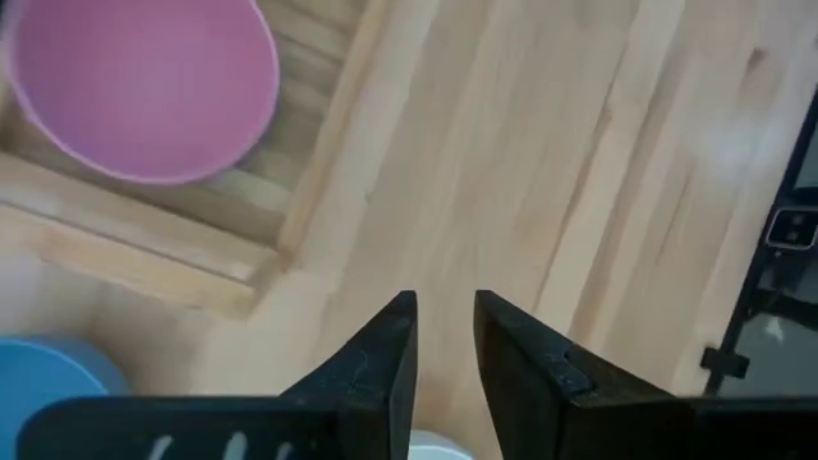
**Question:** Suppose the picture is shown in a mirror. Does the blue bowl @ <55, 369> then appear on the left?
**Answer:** No

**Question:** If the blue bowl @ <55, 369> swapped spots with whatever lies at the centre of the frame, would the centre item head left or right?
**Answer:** Left

